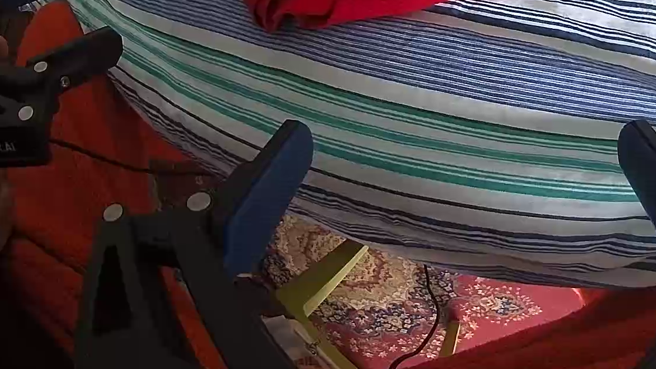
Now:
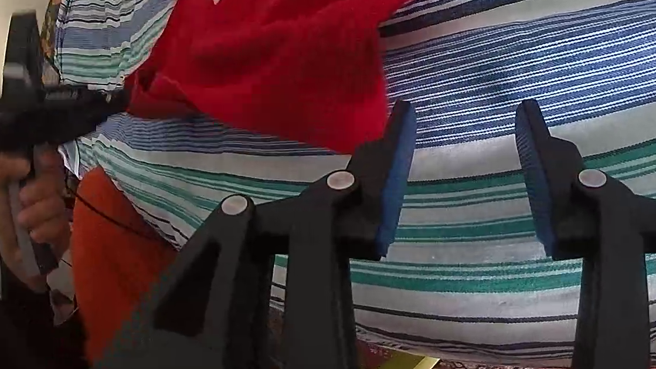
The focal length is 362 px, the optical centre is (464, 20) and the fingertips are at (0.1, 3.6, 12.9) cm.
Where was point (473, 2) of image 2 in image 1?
[539, 27]
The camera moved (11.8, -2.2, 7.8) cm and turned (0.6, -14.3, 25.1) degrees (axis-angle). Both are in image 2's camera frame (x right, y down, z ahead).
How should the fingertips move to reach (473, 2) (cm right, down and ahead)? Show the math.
Same point in image 1: (539, 27)
Lens distortion: small
Without the rotation = (539, 27) rotated by (-0.6, 14.3, -25.1) degrees = (634, -25)
Parallax in x = 634 - 473 = 161 px
Pixels from centre = 634 - 464 = 170 px
Depth = (focal length * move right - pixels from centre * move ahead) / parallax = (362 * 11.8 - 170 * 7.8) / 161 = (4271.6 - 1326) / 161 = 2945.6 / 161 = 18.3 cm
Right of the camera = (x - centre x) * depth / focal length = (473 - 464) * 18.3 / 362 = 0.5 cm
Down from the camera = (y - centre y) * depth / focal length = (2 - 20) * 18.3 / 362 = -0.9 cm
Offset = (right, down, depth) - fingertips = (0.5, -0.9, 18.3) - (0.1, 3.6, 12.9) = (0.4, -4.5, 5.4) cm
If I closed now, would that point be between the fingertips? no
